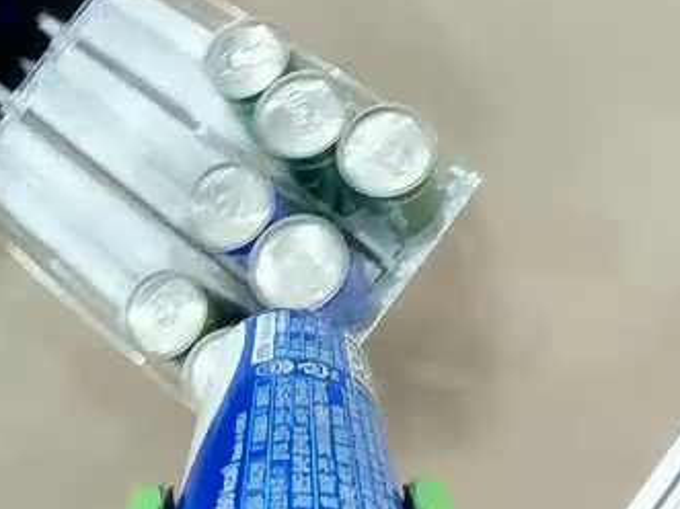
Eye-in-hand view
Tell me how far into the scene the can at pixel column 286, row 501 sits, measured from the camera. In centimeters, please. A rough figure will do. I'd say 11 centimeters.
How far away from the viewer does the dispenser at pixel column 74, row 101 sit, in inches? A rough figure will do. It's 23 inches away.
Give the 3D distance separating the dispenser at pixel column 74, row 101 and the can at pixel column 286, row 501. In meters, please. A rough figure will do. 0.55 meters
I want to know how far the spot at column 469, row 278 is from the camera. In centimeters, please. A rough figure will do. 51 centimeters.
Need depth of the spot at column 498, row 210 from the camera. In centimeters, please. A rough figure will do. Estimated at 52 centimeters.
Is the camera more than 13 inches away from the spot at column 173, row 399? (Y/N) Y.
